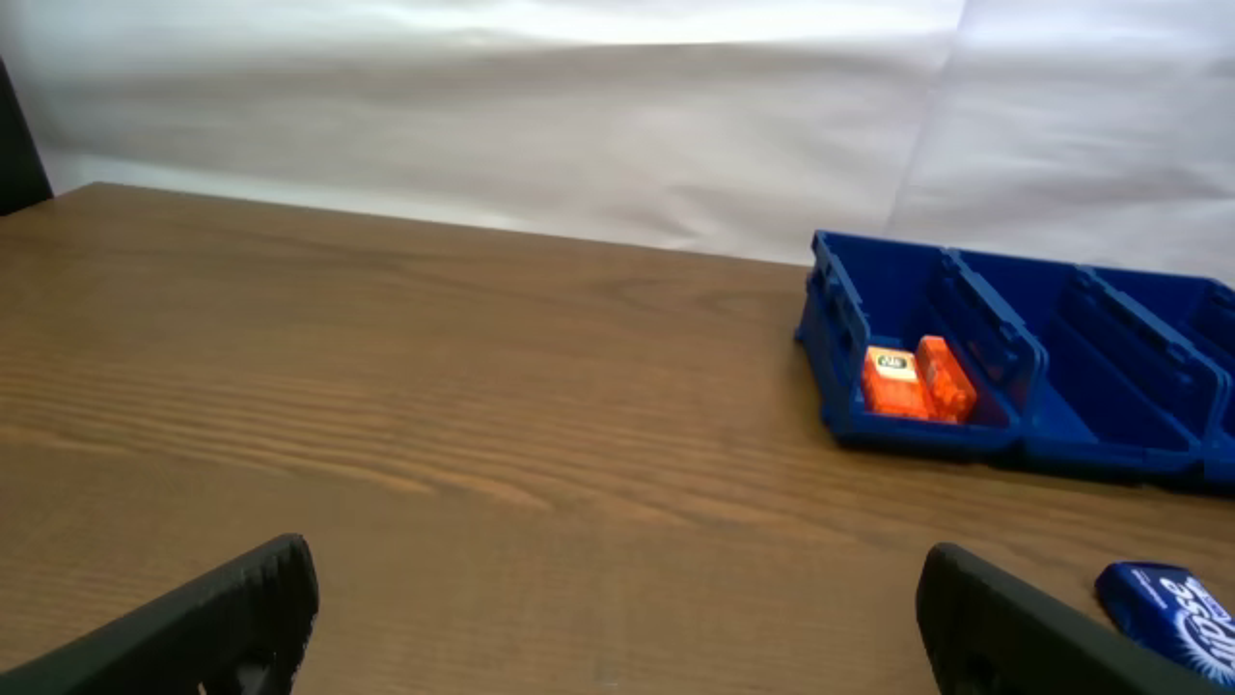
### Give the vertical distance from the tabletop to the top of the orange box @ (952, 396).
Its top is 4.7 centimeters up.

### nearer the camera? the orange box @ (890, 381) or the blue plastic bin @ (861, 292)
The orange box is in front.

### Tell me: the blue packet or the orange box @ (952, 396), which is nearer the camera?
The blue packet sits closer.

